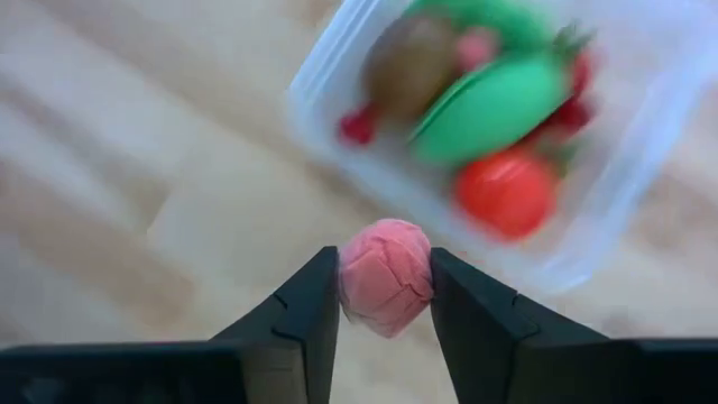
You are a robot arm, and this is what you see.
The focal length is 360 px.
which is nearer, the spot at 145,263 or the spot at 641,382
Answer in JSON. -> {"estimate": "spot at 641,382"}
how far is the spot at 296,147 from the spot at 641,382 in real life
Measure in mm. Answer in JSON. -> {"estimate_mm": 220}
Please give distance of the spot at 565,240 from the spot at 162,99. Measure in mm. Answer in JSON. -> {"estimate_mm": 283}
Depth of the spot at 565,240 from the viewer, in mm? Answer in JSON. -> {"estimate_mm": 238}
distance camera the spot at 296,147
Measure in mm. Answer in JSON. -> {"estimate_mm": 239}
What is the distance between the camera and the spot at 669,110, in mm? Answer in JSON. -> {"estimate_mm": 246}
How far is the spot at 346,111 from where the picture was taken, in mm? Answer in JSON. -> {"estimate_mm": 242}
